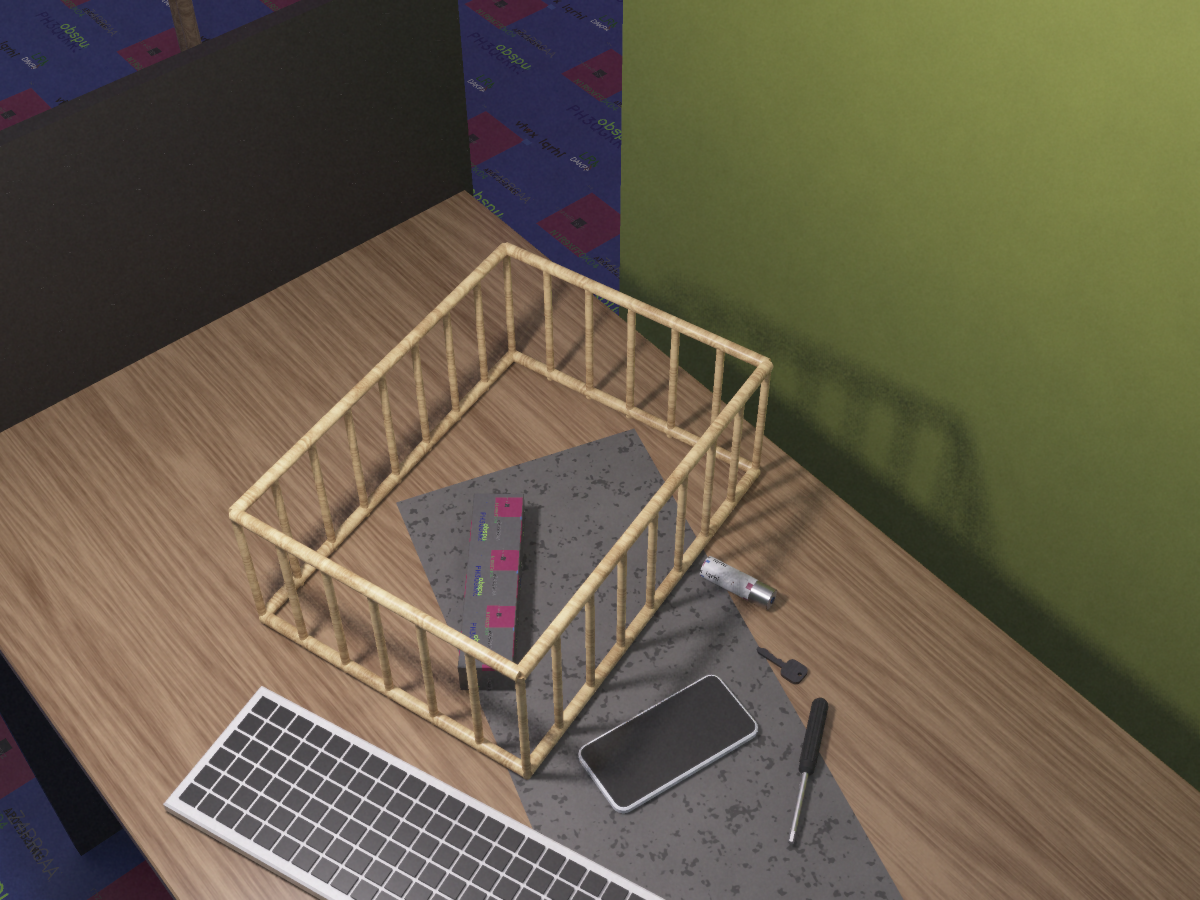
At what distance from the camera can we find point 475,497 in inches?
56.60

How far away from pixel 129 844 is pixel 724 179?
1181 millimetres

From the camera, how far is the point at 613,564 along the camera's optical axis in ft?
4.058

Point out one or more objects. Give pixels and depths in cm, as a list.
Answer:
- screwdriver [809,755]: 128.7 cm
- phone [667,743]: 130.0 cm

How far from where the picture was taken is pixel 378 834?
1237 mm

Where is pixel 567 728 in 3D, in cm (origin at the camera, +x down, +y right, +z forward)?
(23.7, -2.8, 131.2)

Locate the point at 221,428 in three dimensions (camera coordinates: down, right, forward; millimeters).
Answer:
(-22, -379, 1544)

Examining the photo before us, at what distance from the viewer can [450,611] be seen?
1399 millimetres

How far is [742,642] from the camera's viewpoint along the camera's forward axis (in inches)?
54.19

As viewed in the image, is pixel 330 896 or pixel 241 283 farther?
pixel 241 283

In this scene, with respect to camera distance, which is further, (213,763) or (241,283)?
(241,283)

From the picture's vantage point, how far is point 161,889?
2.034 m

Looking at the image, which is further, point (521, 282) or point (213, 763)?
point (521, 282)

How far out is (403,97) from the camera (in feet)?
5.360

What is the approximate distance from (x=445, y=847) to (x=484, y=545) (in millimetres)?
288

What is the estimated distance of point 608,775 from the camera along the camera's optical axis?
4.202 ft

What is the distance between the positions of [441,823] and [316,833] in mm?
100

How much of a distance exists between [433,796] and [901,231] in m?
0.773
